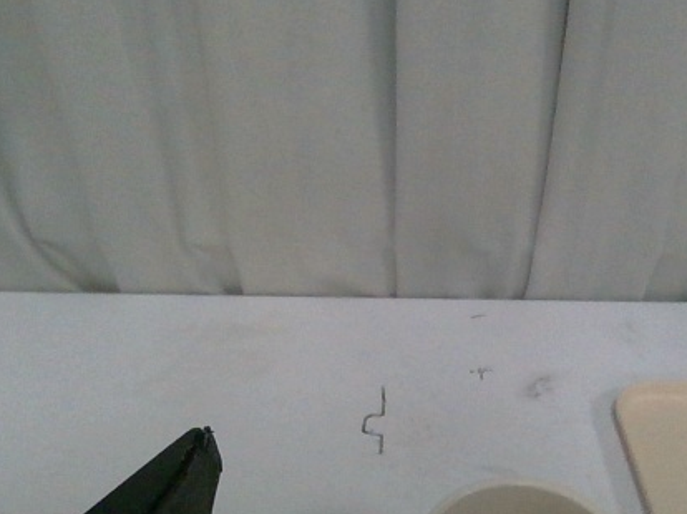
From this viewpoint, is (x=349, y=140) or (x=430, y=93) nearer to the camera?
(x=430, y=93)

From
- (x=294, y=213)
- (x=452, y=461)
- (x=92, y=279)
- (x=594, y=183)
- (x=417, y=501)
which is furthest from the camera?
(x=92, y=279)

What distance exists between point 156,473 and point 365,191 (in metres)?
0.467

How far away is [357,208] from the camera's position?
55.5 centimetres

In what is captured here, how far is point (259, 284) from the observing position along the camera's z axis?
2.029ft

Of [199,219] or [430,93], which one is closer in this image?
[430,93]

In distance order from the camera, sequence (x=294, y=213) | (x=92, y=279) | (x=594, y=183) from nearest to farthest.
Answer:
(x=594, y=183)
(x=294, y=213)
(x=92, y=279)

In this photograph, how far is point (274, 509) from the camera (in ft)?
1.328

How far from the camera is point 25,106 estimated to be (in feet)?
1.777

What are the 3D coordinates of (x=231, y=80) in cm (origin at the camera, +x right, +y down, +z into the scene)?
(-8.0, -12.8, 50.1)

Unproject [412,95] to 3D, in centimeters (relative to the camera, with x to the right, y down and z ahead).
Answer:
(5.1, -11.8, 49.0)

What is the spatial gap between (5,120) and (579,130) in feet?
1.456

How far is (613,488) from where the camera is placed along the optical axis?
400 millimetres

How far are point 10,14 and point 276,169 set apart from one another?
0.211 metres

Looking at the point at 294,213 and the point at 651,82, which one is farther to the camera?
the point at 294,213

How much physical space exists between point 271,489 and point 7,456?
18.7 cm

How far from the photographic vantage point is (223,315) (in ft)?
2.003

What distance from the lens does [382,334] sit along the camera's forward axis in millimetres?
572

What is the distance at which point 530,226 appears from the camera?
547mm

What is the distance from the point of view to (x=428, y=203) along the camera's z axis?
54.2cm

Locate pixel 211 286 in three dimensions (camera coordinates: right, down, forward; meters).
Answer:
(-0.121, 0.028, 0.631)

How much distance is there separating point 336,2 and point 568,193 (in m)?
0.228

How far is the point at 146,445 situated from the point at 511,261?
327 millimetres
